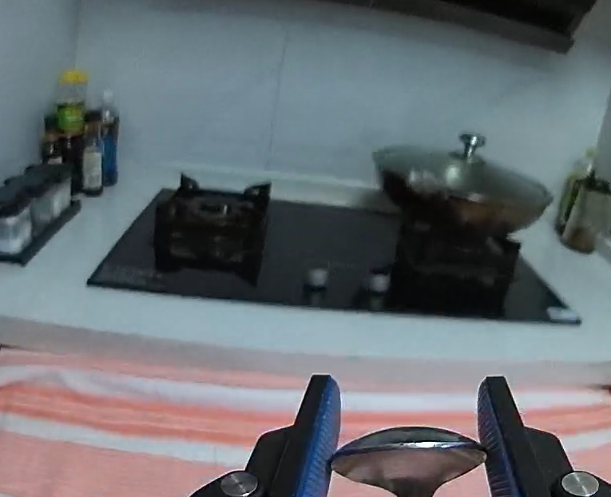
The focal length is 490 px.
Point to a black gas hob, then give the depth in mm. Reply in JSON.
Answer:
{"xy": [331, 256], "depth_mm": 831}

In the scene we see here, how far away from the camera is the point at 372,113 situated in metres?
1.056

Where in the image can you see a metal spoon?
[408,454]

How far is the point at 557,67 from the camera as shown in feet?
3.276

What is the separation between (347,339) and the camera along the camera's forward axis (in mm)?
610

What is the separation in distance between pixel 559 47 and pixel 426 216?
1.779 feet

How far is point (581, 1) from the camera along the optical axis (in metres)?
0.798

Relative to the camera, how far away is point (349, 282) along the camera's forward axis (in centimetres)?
74.9

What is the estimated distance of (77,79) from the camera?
907 millimetres

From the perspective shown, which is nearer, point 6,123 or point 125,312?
point 125,312

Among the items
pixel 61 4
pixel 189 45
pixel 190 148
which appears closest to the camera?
pixel 61 4

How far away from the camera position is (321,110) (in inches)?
41.52

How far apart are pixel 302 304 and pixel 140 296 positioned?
22.5cm

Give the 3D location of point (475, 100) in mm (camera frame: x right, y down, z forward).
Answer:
(375, -342, 1038)

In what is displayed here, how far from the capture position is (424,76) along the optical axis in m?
1.020

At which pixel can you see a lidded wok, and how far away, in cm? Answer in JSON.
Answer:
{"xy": [462, 192], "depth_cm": 68.3}

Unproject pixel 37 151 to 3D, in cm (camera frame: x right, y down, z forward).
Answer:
(-55.0, -19.3, 87.9)

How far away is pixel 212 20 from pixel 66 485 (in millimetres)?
905

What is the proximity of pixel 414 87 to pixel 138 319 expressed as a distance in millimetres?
763

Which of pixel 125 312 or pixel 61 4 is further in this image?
pixel 61 4
